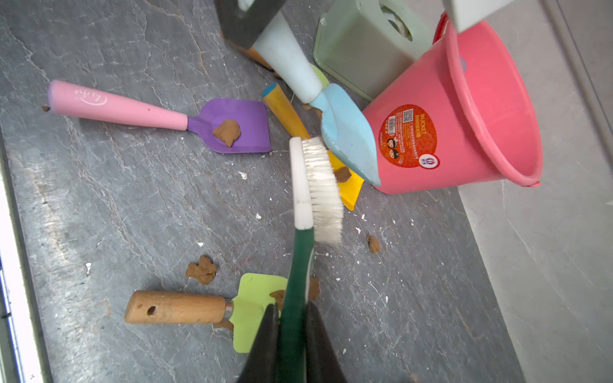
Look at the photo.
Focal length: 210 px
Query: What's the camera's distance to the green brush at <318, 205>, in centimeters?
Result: 11.7 centimeters
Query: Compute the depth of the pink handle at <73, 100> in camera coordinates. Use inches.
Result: 6.8 inches
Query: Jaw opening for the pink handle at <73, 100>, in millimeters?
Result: 23 millimeters
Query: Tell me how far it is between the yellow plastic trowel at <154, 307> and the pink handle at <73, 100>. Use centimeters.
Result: 17.0 centimeters
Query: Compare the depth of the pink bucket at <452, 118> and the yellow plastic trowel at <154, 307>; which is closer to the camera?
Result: the yellow plastic trowel
